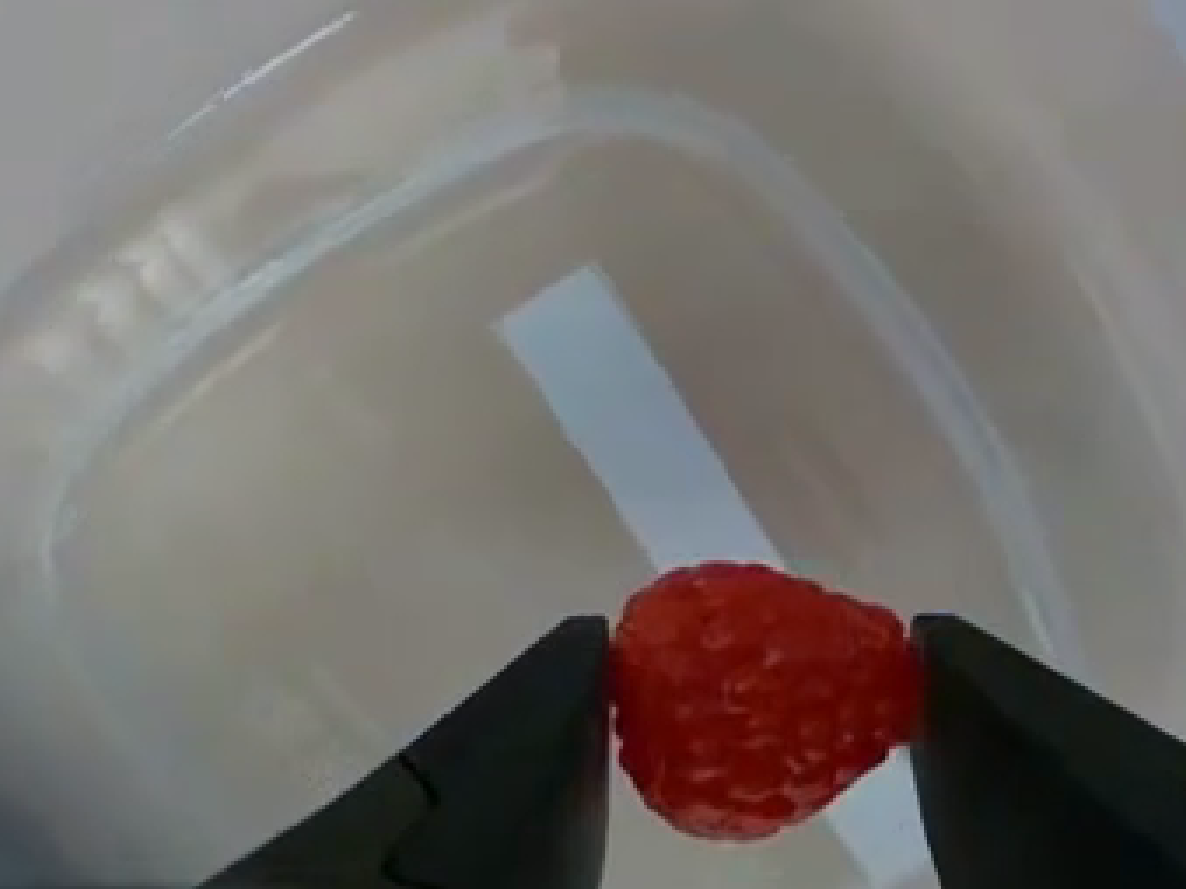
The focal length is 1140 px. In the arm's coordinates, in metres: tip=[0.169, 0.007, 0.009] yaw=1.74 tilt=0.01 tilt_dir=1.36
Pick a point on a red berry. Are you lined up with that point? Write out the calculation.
Red berry: at (760, 694)
Where the gripper would land: (730, 665)
Offset right in the picture: about 0.001 m
Offset up in the picture: about 0.004 m
Picture right, in the arm's axes = (cos(yaw), sin(yaw)) = (cos(1.74), sin(1.74)) = (-0.168, 0.986)
Picture up, in the arm's axes = (-sin(yaw), cos(yaw)) = (-0.986, -0.168)
Move = offset right * picture right + offset up * picture up = 0.001 * (-0.168, 0.986) + 0.004 * (-0.986, -0.168) = (-0.004, 0.000) m
New position = tip + move = (0.169, 0.007) + (-0.004, 0.000) = (0.165, 0.007) m
Distance to move = sqrt((-0.004)^2 + 0.000^2) = 0.004 m
Lined up (within 0.02 m)? 0.004 < 0.02, so yes
